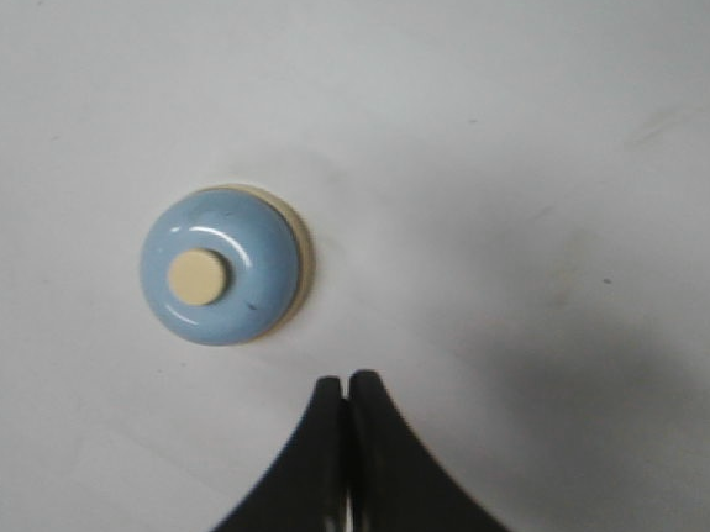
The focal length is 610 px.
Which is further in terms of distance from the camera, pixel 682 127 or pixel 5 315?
pixel 5 315

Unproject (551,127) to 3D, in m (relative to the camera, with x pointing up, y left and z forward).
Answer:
(0.052, -0.073, 0.229)

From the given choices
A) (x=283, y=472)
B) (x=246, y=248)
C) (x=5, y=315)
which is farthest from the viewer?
(x=5, y=315)

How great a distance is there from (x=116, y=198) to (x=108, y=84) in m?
0.04

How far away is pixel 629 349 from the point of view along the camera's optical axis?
0.24 metres

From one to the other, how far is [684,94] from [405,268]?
11.9 centimetres

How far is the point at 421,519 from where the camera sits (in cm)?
6.9

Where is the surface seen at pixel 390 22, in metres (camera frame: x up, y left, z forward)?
(0.092, -0.013, 0.229)

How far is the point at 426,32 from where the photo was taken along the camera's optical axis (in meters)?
0.23

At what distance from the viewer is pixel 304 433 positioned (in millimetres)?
91

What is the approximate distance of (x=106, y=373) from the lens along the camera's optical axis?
25.7cm

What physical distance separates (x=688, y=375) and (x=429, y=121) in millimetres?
138

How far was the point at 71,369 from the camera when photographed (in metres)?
0.26

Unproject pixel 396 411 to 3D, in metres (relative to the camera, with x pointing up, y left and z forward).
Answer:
(-0.023, -0.007, 0.095)

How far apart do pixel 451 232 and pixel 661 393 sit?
10.1cm

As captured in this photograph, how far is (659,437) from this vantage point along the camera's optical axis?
9.48 inches

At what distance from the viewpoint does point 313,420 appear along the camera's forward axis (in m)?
0.10

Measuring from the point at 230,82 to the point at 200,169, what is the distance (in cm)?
3.6

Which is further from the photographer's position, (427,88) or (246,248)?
(427,88)

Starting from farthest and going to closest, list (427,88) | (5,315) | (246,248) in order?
1. (5,315)
2. (427,88)
3. (246,248)

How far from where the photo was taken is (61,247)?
0.25 meters

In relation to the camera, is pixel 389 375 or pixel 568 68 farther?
pixel 389 375

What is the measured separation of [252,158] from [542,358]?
139 mm
